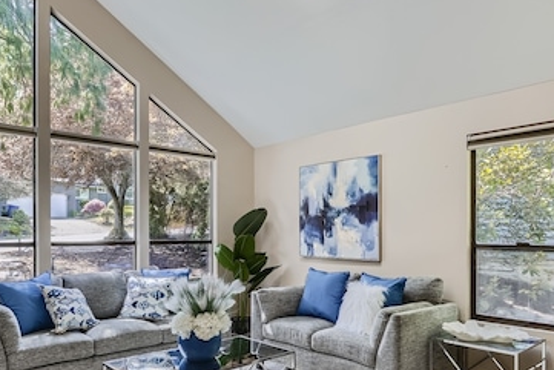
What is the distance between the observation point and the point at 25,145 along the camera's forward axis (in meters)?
3.97

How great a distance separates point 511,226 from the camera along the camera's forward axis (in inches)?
140

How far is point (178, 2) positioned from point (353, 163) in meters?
2.16

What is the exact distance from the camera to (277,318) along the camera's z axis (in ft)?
13.1

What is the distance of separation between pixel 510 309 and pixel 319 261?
182cm

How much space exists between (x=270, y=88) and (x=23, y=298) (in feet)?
9.63

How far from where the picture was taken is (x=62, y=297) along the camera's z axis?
336 centimetres

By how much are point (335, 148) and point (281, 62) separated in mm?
1018

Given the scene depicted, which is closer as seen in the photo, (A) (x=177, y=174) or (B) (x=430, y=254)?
(B) (x=430, y=254)

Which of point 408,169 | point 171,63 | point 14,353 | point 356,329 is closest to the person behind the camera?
point 14,353

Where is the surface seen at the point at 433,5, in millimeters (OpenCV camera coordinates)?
(1006, -1157, 3242)

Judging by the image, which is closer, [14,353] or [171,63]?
[14,353]

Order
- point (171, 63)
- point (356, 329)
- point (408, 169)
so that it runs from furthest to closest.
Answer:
point (171, 63), point (408, 169), point (356, 329)

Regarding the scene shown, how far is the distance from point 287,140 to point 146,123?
1.56 meters

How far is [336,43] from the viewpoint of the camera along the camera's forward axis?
3.84m

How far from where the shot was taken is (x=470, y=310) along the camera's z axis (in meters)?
3.64

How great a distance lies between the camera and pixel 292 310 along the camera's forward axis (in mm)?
4142

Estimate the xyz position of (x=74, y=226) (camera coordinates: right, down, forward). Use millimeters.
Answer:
(-1938, 395, 4181)

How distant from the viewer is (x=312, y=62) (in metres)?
4.11

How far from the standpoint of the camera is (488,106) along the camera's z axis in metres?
3.66

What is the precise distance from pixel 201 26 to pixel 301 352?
300 cm

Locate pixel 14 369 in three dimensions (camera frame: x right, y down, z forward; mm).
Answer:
(-1742, 1218, 2774)

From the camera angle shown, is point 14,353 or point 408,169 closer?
point 14,353
